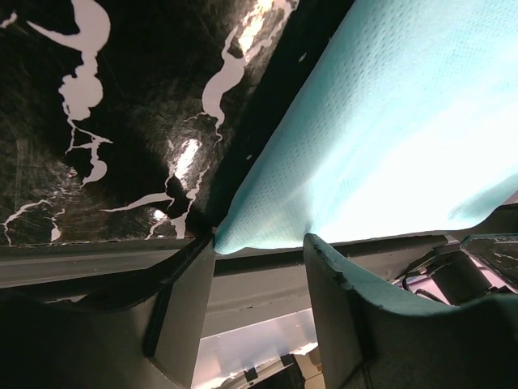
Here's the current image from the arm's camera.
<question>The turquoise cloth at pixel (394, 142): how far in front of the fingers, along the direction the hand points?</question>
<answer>0.7 in.</answer>
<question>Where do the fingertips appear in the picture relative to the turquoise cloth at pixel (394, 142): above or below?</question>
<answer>The fingertips appear below the turquoise cloth at pixel (394, 142) in the picture.</answer>
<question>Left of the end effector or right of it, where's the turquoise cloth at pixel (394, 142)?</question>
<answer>Going by the photo, right.</answer>
